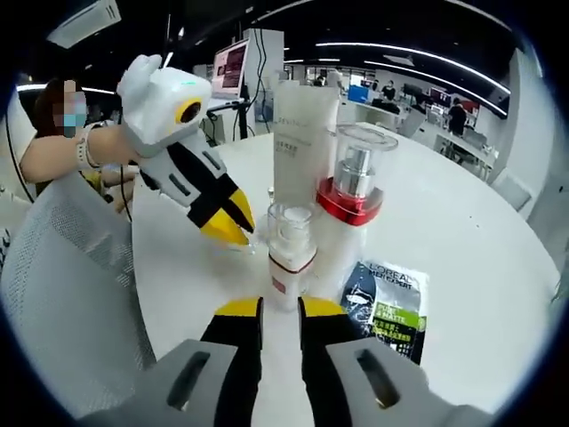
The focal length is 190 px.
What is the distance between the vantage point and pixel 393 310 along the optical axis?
162 mm

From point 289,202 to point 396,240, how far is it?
0.654 feet

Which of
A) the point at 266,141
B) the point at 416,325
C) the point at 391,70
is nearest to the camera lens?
the point at 416,325

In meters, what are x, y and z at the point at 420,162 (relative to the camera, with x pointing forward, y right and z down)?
(0.518, 0.490, -0.184)

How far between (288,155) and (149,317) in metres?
0.223

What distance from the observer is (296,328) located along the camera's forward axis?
159 mm

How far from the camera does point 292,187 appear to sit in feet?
0.459

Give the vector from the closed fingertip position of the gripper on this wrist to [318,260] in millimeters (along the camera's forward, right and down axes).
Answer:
(10, 16, -20)

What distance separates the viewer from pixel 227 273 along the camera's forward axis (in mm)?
208

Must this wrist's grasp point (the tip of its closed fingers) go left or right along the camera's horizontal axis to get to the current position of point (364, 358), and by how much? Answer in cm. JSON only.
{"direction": "right", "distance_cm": 1.8}

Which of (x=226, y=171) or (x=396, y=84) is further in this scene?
(x=396, y=84)

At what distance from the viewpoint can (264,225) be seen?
272 millimetres

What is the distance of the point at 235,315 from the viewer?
81mm

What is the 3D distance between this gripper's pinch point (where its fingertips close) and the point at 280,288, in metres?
0.023

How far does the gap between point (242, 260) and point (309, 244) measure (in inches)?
5.11

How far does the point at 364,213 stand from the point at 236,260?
0.561ft

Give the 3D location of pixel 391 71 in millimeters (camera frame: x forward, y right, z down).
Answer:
(3199, 2857, -3716)

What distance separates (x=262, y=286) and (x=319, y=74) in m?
5.625

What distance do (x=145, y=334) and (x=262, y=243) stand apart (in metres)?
0.193

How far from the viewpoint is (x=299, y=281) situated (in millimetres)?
136

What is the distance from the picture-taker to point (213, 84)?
0.675 meters

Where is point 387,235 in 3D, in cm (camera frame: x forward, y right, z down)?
(25.6, 16.2, 3.3)

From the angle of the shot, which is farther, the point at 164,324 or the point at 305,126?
the point at 164,324

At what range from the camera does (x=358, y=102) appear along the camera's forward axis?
212.2cm

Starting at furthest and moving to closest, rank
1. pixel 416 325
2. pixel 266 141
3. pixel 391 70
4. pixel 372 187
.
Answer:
1. pixel 391 70
2. pixel 266 141
3. pixel 416 325
4. pixel 372 187

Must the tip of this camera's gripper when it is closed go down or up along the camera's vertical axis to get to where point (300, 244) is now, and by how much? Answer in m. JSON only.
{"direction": "up", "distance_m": 0.037}

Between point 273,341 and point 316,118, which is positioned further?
point 273,341
